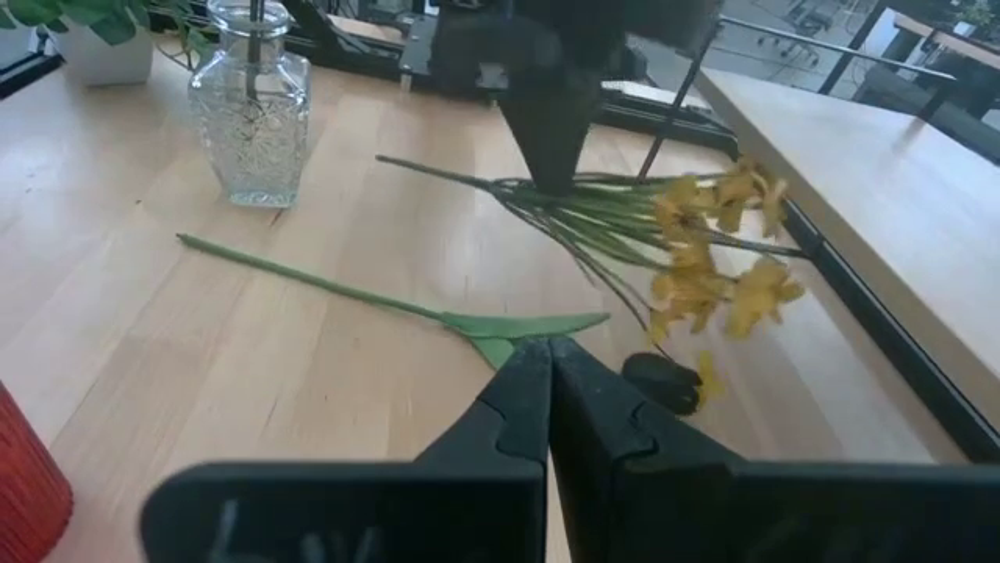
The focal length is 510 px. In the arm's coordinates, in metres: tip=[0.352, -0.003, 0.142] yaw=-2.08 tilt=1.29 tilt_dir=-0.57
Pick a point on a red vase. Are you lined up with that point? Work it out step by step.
Red vase: pixel (36, 494)
Going straight down, the gripper lands: below the picture
Offset right in the picture ≈ -0.151 m
Offset up in the picture ≈ 0.018 m
Picture right, in the arm's axes = (cos(yaw), sin(yaw)) = (cos(-2.08), sin(-2.08)) = (-0.487, -0.873)
Picture up, in the arm's axes = (-sin(yaw), cos(yaw)) = (0.873, -0.487)
Move = offset right × picture right + offset up × picture up = -0.151 × (-0.487, -0.873) + 0.018 × (0.873, -0.487) = (0.089, 0.123) m
New position = tip + move = (0.352, -0.003) + (0.089, 0.123) = (0.441, 0.120) m
Distance to move = √(0.089² + 0.123²) = 0.152 m
Lined up (within 0.02 m)? 0.152 ≥ 0.02, so no
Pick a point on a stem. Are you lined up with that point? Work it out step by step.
Stem: pixel (196, 243)
Going straight down, the gripper lands: below the picture
Offset right in the picture ≈ -0.181 m
Offset up in the picture ≈ 0.193 m
Picture right, in the arm's axes = (cos(yaw), sin(yaw)) = (cos(-2.08), sin(-2.08)) = (-0.487, -0.873)
Picture up, in the arm's axes = (-sin(yaw), cos(yaw)) = (0.873, -0.487)
Move = offset right × picture right + offset up × picture up = -0.181 × (-0.487, -0.873) + 0.193 × (0.873, -0.487) = (0.257, 0.064) m
New position = tip + move = (0.352, -0.003) + (0.257, 0.064) = (0.609, 0.061) m
Distance to move = √(0.257² + 0.064²) = 0.265 m
Lined up (within 0.02 m)? 0.265 ≥ 0.02, so no
